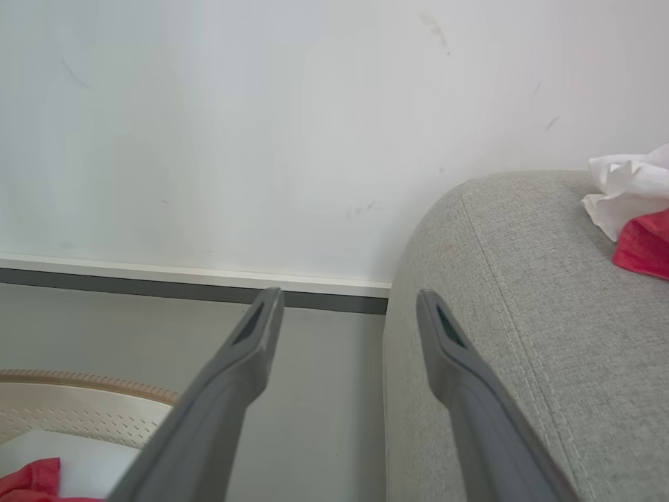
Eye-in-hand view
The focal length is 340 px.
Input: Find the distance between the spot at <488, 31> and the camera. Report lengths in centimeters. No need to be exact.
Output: approx. 36 centimeters
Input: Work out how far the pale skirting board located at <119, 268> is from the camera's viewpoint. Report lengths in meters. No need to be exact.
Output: approx. 0.58 meters
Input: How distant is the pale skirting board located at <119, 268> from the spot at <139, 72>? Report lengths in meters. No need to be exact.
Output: approx. 0.32 meters
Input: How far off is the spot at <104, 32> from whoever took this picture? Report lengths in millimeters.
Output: approx. 398 millimeters
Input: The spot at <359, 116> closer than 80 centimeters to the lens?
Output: yes
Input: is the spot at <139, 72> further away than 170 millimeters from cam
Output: yes
